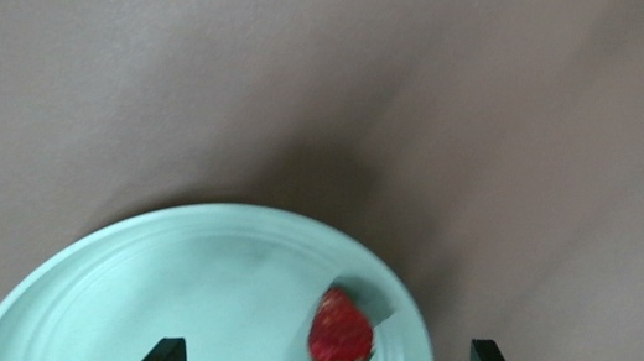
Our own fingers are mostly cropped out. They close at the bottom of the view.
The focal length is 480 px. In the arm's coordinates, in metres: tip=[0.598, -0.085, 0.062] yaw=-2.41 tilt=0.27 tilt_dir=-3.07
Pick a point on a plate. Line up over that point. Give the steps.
Plate: at (146, 299)
Going straight down, the gripper lands at: (309, 269)
Offset right in the image ≈ -0.073 m
Offset up in the image ≈ -0.006 m
Image right, in the arm's axes = (cos(yaw), sin(yaw)) = (cos(-2.41), sin(-2.41)) = (-0.744, -0.668)
Image up, in the arm's axes = (-sin(yaw), cos(yaw)) = (0.668, -0.744)
Move = offset right * image right + offset up * image up = -0.073 * (-0.744, -0.668) + (-0.006) * (0.668, -0.744) = (0.050, 0.053) m
Goal = tip + move = (0.598, -0.085) + (0.050, 0.053) = (0.648, -0.032) m
Distance to move = sqrt(0.050^2 + 0.053^2) = 0.073 m
Lined up before the move (within 0.02 m)? 0.073 >= 0.02, so no
